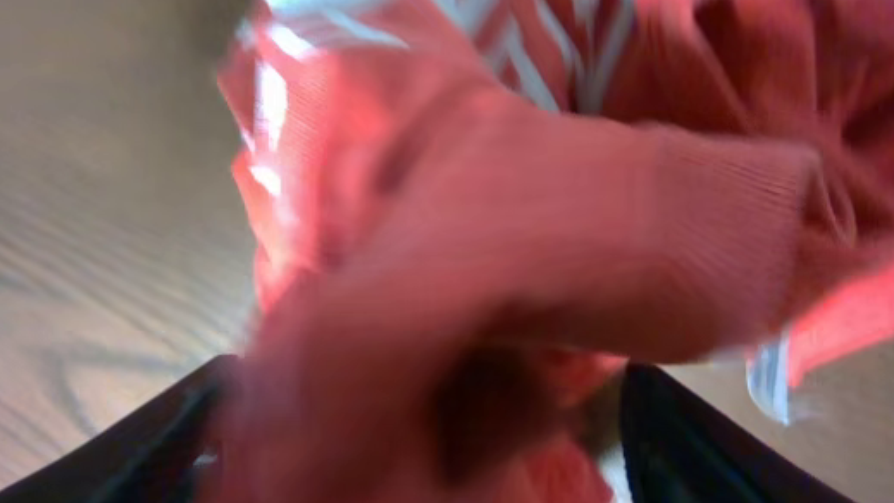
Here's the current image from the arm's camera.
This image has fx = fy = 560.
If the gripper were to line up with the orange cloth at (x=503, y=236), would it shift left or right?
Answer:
Right.
